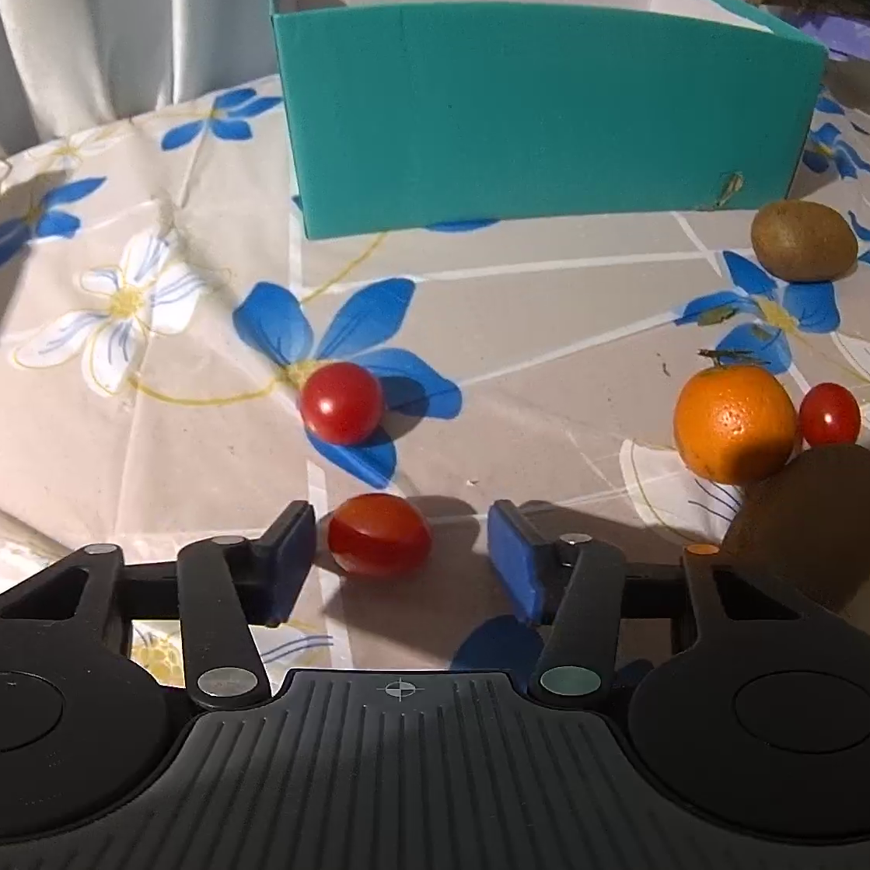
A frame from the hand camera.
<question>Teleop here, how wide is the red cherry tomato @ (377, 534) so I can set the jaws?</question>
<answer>1.0 inches</answer>
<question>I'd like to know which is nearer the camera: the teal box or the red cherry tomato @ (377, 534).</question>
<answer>The red cherry tomato</answer>
